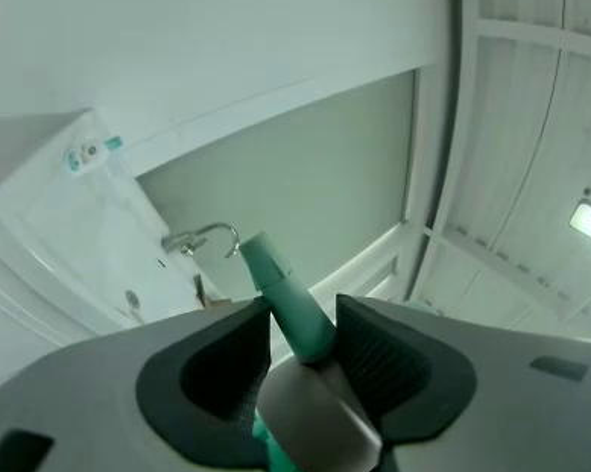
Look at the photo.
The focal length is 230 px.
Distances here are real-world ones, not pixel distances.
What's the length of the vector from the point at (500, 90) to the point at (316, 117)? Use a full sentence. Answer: distance from the point at (500, 90) to the point at (316, 117) is roughly 53.5 in
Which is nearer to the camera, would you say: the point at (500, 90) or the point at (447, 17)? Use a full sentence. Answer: Of the point at (447, 17) and the point at (500, 90), the one nearer the lens is the point at (447, 17).
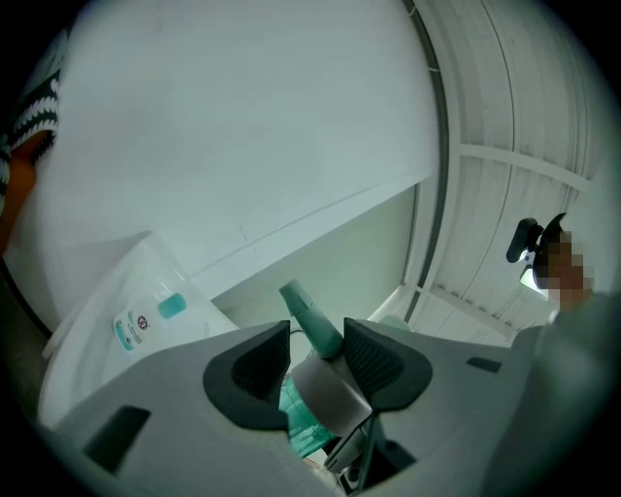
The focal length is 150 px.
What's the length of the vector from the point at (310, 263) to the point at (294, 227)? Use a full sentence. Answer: distance from the point at (310, 263) to the point at (294, 227) is roughly 13.9 in
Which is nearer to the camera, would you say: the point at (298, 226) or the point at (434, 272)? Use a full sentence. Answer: Of the point at (434, 272) and the point at (298, 226), the one nearer the lens is the point at (298, 226).
